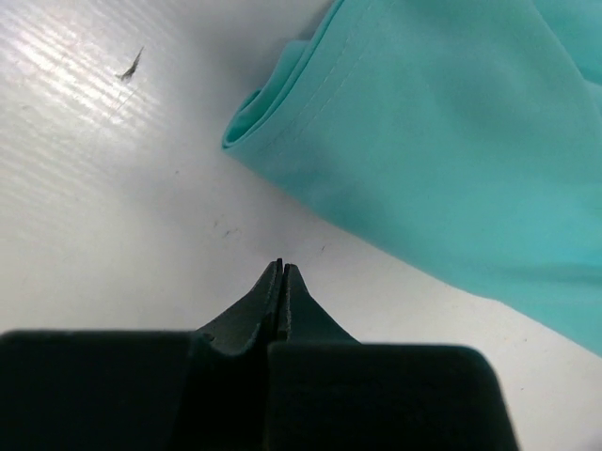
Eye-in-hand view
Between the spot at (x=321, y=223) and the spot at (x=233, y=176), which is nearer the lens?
the spot at (x=233, y=176)
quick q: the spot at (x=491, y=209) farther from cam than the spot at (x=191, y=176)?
yes
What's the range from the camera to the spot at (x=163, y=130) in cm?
about 14.4 centimetres
